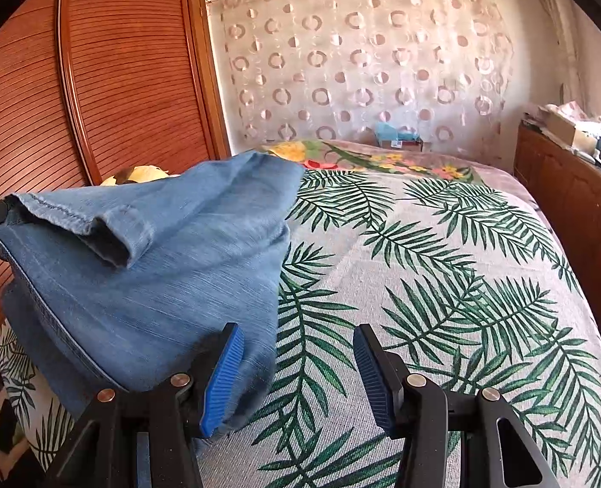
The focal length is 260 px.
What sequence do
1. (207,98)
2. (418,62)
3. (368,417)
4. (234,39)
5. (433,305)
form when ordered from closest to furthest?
(368,417)
(433,305)
(207,98)
(418,62)
(234,39)

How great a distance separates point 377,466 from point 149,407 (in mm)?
110

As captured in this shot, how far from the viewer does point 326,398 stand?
13.0 centimetres

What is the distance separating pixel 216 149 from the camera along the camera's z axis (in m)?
1.356

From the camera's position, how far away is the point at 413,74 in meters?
1.523

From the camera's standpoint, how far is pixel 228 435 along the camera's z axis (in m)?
0.113

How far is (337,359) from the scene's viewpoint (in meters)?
0.150

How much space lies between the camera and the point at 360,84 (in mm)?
1701

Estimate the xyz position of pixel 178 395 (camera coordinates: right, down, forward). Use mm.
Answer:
(-38, 46, 65)

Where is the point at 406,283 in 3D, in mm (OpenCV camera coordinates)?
(84, 30, 196)

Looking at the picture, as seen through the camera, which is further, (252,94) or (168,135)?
(252,94)

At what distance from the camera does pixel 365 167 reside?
3.902ft

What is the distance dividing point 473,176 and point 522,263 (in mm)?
1115

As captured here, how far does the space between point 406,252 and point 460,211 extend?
4.56 inches

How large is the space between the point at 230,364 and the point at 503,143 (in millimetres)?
2251

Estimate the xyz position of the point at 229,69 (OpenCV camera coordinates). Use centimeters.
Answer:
(-58.7, -150.0, 186.0)

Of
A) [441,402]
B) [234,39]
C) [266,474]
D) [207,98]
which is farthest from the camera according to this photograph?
[234,39]

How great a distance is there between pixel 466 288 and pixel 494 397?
14.6 cm

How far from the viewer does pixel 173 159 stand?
1075 millimetres

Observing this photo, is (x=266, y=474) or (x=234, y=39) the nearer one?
(x=266, y=474)

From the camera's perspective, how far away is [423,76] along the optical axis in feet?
4.912

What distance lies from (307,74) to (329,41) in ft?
1.079

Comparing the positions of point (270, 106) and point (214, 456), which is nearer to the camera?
point (214, 456)
